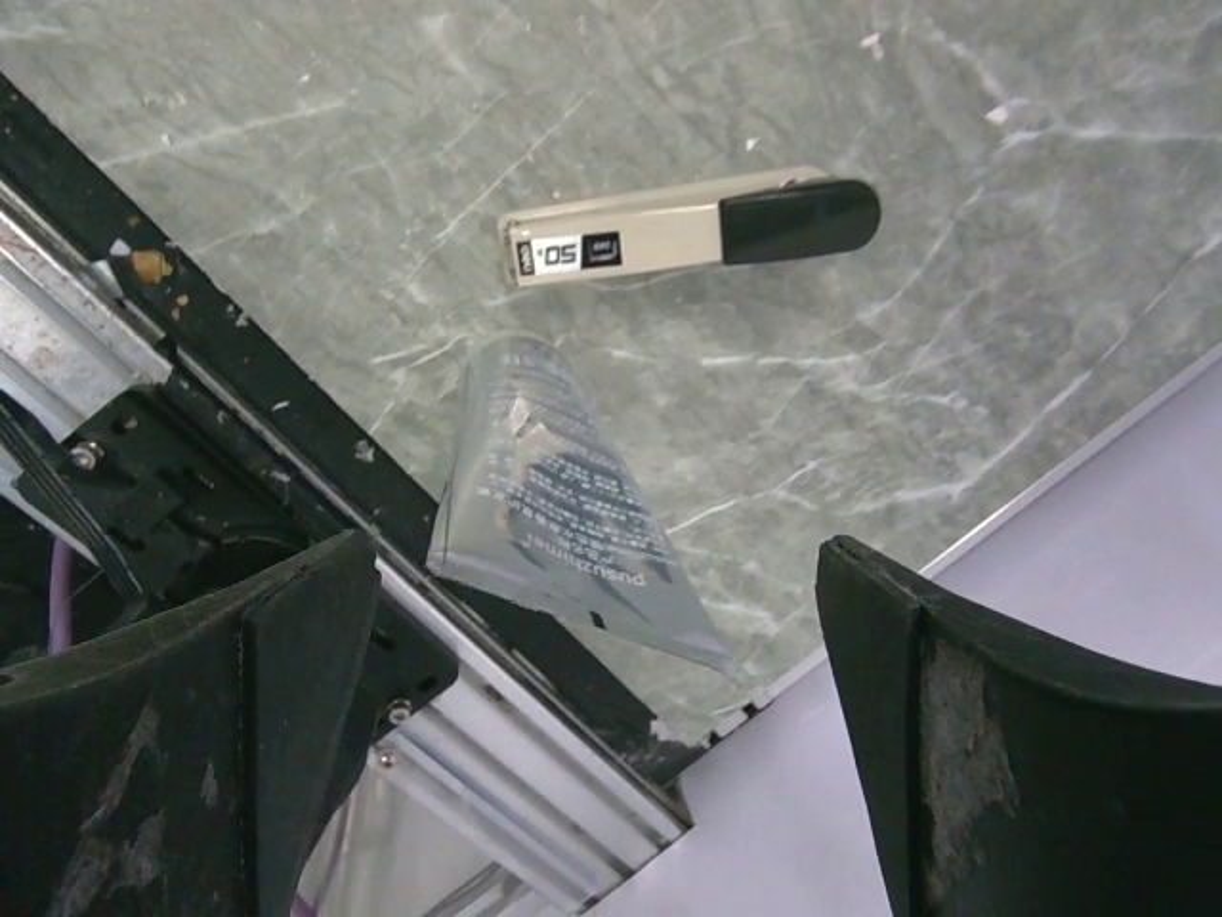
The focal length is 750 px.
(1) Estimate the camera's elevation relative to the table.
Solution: 33.2 centimeters.
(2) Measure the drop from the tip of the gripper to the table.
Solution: 20.2 centimeters.
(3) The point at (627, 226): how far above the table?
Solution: 4.3 centimeters.
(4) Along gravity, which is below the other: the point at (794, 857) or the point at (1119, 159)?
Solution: The point at (1119, 159).
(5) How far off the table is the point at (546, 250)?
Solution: 3.6 centimeters.
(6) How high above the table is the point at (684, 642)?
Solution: 19.3 centimeters.
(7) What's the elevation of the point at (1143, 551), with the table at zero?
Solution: 3.9 centimeters.
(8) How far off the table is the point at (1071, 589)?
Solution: 3.0 centimeters.
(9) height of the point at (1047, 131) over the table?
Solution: 0.0 centimeters.
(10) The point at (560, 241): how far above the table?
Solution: 3.7 centimeters.
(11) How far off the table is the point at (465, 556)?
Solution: 18.3 centimeters.
